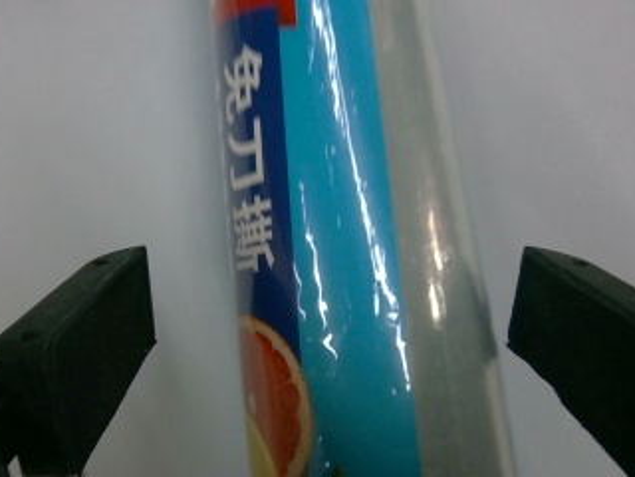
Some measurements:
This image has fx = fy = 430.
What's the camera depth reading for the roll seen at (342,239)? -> Approx. 3.3 inches.
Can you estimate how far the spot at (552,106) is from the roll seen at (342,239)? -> Approx. 4.7 inches.
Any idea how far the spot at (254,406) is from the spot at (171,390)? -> Approx. 1.9 inches.
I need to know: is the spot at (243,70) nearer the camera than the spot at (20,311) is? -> Yep.
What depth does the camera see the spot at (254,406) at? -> Approx. 3.4 inches.
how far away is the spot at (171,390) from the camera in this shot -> Approx. 4.8 inches.
